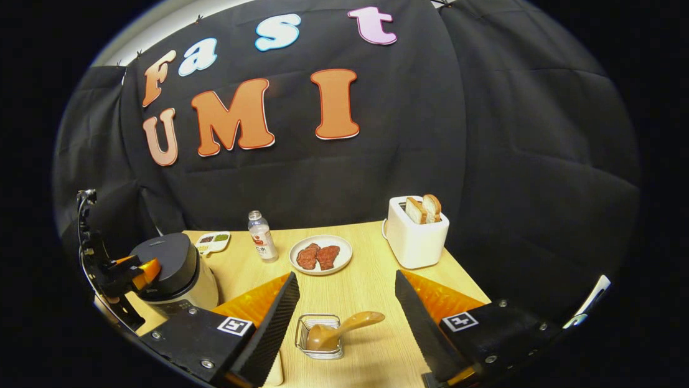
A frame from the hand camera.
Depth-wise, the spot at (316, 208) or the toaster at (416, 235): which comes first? the toaster at (416, 235)
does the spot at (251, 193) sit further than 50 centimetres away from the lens yes
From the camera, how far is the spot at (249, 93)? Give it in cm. around 59.7 centimetres
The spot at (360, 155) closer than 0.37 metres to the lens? no
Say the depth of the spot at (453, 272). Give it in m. around 0.444 metres
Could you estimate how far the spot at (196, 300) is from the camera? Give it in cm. around 28.0 centimetres
